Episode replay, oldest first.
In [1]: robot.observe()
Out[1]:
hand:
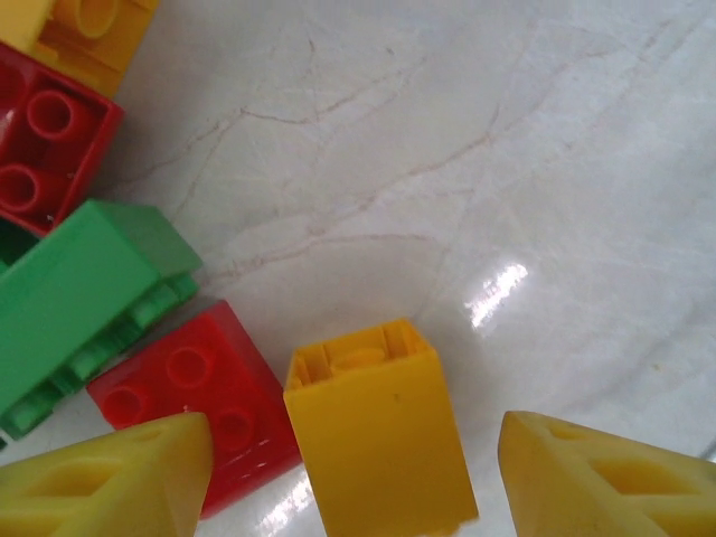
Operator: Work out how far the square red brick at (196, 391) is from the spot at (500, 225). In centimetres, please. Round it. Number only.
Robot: 9
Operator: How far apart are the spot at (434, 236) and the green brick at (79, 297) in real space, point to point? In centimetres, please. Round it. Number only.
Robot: 8
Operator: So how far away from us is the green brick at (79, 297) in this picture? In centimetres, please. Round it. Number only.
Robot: 8
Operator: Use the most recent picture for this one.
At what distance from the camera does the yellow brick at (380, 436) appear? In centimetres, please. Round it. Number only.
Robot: 9
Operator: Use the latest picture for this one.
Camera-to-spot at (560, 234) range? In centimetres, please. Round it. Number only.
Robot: 12
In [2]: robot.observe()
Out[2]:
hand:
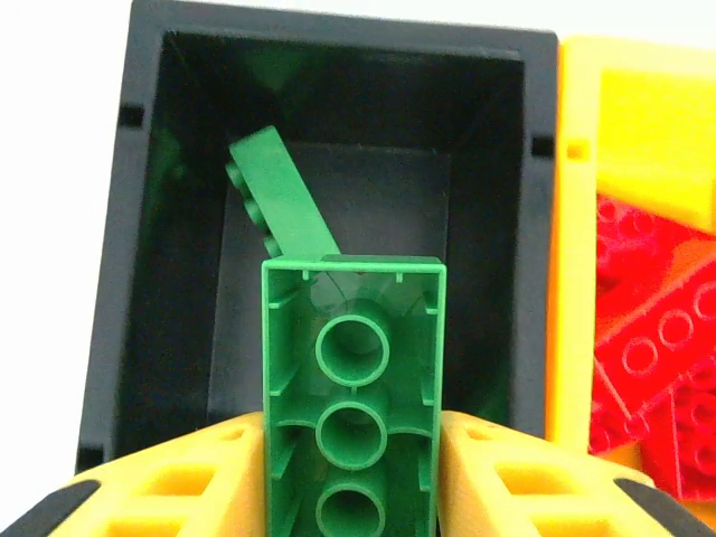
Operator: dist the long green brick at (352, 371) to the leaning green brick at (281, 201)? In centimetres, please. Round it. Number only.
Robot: 9
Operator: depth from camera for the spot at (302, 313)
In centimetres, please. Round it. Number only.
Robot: 9
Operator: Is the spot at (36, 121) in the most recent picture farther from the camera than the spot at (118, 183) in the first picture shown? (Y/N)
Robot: Y
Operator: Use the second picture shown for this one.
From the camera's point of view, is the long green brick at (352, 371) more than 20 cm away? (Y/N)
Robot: N
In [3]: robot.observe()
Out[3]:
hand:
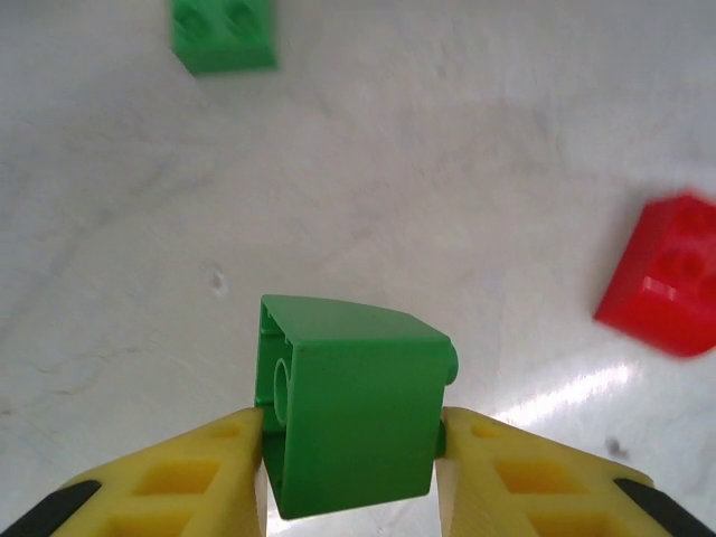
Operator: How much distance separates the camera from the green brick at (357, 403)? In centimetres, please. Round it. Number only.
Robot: 8
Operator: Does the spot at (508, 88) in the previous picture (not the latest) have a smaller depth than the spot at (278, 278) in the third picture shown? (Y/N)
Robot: Y
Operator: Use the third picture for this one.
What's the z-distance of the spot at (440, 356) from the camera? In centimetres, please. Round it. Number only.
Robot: 8
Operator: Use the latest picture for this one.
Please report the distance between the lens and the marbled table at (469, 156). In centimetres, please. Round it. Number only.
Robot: 15
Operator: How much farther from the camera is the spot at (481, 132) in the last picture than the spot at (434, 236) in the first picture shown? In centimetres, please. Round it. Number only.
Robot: 4
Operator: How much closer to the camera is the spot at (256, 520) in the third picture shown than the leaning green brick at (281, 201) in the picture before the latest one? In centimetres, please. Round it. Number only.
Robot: 8
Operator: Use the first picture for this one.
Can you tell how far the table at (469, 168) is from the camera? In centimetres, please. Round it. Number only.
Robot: 11
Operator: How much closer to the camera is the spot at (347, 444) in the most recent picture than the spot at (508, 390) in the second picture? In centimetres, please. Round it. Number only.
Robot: 4
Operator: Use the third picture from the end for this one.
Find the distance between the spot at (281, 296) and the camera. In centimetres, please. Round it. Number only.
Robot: 11
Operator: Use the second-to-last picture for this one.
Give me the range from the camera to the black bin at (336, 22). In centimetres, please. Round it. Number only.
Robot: 12
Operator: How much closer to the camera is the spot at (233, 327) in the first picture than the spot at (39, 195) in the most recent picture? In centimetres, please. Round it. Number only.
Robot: 5
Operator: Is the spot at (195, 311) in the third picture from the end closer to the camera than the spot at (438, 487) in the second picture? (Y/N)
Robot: N
